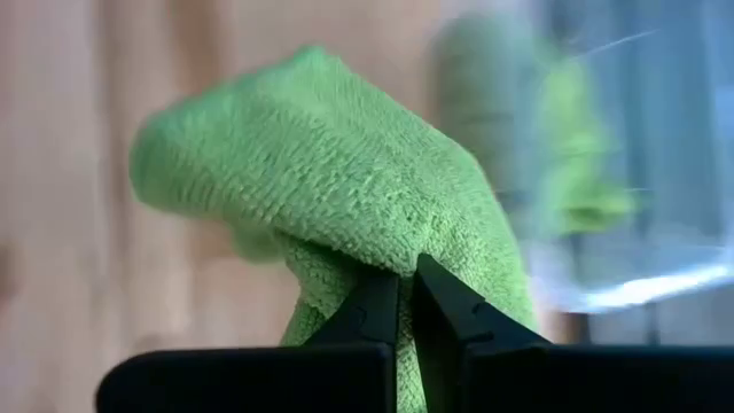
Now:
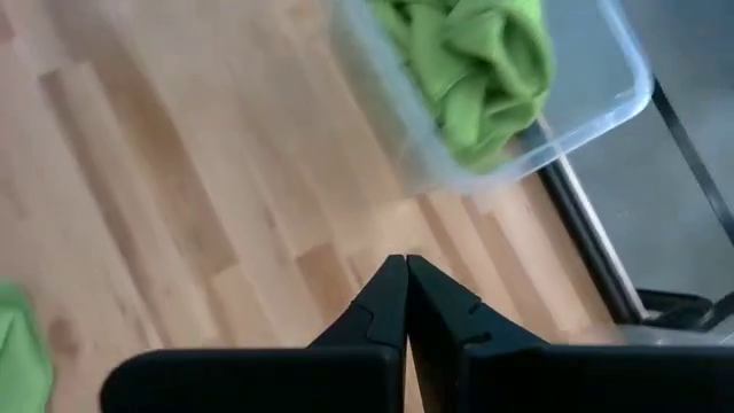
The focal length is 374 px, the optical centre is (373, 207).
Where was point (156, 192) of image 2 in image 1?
hidden
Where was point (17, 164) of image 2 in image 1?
[26, 39]
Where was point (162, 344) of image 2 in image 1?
[123, 317]
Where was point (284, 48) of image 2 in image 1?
[382, 39]
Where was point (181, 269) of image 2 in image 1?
[179, 238]
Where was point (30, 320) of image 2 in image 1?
out of view
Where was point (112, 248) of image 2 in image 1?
[107, 184]
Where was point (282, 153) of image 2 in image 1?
hidden
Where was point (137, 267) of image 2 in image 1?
[127, 218]
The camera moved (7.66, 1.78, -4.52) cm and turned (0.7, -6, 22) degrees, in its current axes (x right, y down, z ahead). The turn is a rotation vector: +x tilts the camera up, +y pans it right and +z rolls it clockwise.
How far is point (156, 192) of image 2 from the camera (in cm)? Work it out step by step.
In image 1: hidden, so can't triangulate
Depth by eye ≈ 33.7 cm
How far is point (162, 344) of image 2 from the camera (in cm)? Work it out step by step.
In image 1: (123, 317)
Lens distortion: small
With the camera's turn undone = (123, 317) rotated by (-0.7, 6, -22) degrees = (230, 390)
Shift in x = 230 - 162 = 68 px
Pixels from centre = 230 - 373 = -143 px
Depth = (focal length · move right - pixels from centre · move ahead) / shift = (374 · 7.66 - (-143) · (-4.52)) / 68 = (2864.84 - 646.36) / 68 = 2218.48 / 68 = 32.6 cm
